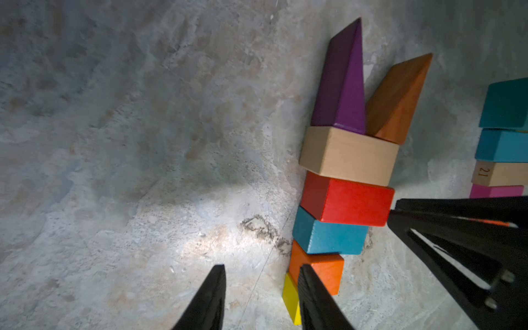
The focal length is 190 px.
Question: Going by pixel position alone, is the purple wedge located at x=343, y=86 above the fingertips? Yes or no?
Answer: Yes

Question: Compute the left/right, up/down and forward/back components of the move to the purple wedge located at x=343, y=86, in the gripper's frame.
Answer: 50 mm right; 79 mm up; 59 mm forward

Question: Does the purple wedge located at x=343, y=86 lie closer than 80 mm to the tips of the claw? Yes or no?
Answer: No

